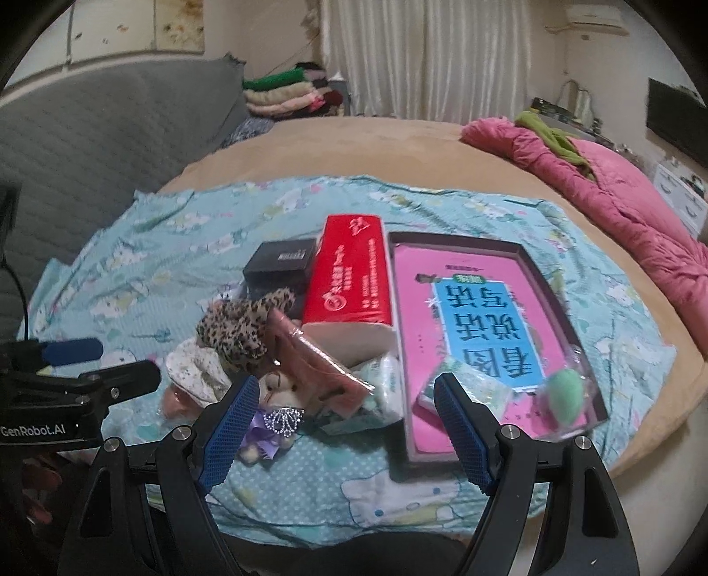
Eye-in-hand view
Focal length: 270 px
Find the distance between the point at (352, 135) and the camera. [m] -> 1.024 metres
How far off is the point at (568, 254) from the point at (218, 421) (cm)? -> 59.8 centimetres
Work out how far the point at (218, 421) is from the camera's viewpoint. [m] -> 0.080 metres
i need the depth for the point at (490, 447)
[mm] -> 67 millimetres
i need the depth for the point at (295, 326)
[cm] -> 19.9 centimetres
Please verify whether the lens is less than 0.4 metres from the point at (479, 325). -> yep
